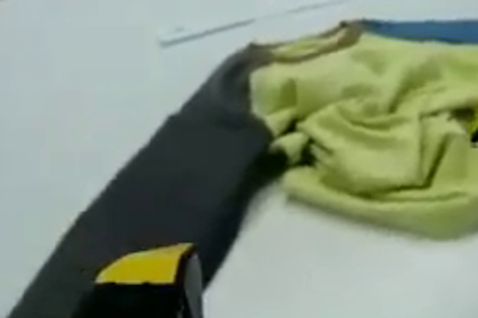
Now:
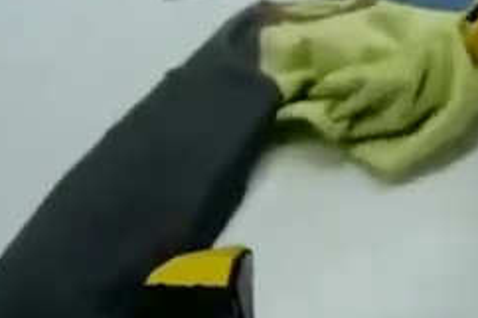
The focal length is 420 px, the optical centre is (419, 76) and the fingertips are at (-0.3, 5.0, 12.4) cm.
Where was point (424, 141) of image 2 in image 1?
[409, 171]
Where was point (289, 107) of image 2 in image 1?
[277, 145]
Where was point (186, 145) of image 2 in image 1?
[185, 188]
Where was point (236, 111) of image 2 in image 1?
[230, 154]
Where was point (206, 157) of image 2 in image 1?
[204, 199]
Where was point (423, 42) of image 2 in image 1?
[408, 75]
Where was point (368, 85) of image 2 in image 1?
[354, 122]
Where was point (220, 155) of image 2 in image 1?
[216, 197]
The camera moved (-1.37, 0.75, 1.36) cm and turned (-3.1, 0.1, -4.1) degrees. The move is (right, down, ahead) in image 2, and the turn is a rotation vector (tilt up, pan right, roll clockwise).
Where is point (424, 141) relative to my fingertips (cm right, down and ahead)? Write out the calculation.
Same point in image 1: (409, 171)
Lens distortion: small
Corrected for the turn = (409, 171) rotated by (3.1, -0.1, 4.1) degrees = (402, 146)
Disparity in x = 402 − 424 = -22 px
Pixels from centre = 402 − 419 = -17 px
Depth = (focal length × move right − pixels from centre × move ahead) / disparity = (420 × (-1.37) − (-17) × 1.36) / (-22) = (-575.4 − (-23.12)) / (-22) = -552.28 / (-22) = 25.1 cm
Right of the camera = (x − centre x) × depth / focal length = (424 − 419) × 25.1 / 420 = 0.3 cm
Down from the camera = (y − centre y) × depth / focal length = (141 − 76) × 25.1 / 420 = 3.9 cm
From the fingertips = (right, down, depth) − fingertips = (0.3, 3.9, 25.1) − (-0.3, 5.0, 12.4) = (0.6, -1.1, 12.7) cm
Would the fingertips close on that exact spot? no
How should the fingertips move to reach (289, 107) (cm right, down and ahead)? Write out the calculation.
Same point in image 1: (277, 145)
Lens distortion: too large to triangulate
Depth by eye ≈ 25.1 cm
Right of the camera ≈ -8.0 cm
Down from the camera ≈ 1.9 cm
From the fingertips = (right, down, depth) − fingertips = (-8.0, 1.9, 25.1) − (-0.3, 5.0, 12.4) = (-7.7, -3.1, 12.7) cm
Would the fingertips close on that exact spot? no
